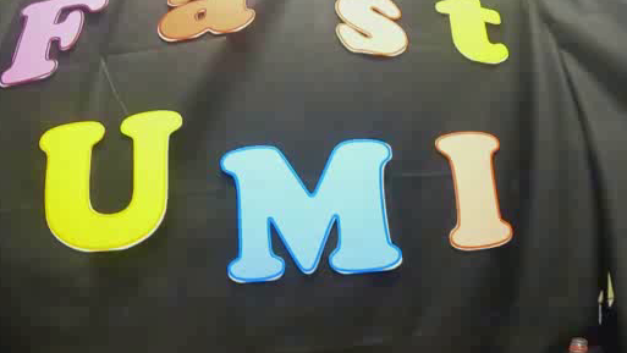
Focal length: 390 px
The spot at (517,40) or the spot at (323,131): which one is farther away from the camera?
The spot at (517,40)

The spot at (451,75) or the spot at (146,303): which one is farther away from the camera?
The spot at (451,75)

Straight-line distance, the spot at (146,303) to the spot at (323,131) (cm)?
52.5 centimeters

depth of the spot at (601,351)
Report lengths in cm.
67.2 centimeters

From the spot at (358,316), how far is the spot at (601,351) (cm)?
63.8 centimeters

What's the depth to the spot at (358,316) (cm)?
72.0 centimeters

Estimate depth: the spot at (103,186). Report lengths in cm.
71.2 centimeters

